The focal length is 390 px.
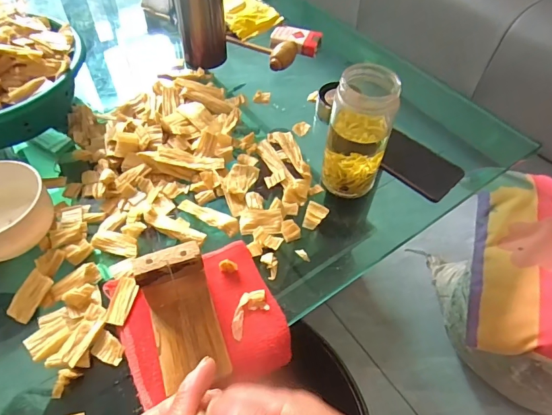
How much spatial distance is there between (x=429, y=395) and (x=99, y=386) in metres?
0.663

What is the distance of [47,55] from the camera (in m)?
0.534

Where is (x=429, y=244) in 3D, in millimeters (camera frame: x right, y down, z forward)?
(378, 92, 974)

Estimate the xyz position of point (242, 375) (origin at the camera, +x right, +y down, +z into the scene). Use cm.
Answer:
(-3.2, 15.8, 37.0)

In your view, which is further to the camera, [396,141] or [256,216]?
[396,141]

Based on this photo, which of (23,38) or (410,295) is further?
(410,295)

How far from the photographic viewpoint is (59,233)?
451mm

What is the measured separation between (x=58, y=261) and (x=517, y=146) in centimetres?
65.3

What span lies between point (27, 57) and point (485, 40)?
0.836 meters

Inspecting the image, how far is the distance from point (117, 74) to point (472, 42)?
3.087 ft

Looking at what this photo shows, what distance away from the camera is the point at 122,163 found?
513 mm

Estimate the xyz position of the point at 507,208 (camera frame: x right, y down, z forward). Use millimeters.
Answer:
(352, 2, 598)

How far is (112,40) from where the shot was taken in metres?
1.116

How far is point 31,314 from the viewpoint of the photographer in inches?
15.70

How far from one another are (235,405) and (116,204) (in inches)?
12.88

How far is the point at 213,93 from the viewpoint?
0.599 m

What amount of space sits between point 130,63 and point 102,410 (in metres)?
1.046

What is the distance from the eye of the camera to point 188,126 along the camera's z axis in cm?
55.4

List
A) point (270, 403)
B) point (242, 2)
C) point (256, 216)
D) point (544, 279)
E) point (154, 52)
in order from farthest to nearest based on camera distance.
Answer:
point (154, 52) → point (242, 2) → point (544, 279) → point (256, 216) → point (270, 403)

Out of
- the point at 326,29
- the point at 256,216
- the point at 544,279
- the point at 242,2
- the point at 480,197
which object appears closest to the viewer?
the point at 256,216

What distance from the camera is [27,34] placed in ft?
1.828

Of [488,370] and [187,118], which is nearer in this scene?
[187,118]

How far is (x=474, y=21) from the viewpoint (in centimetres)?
81.8
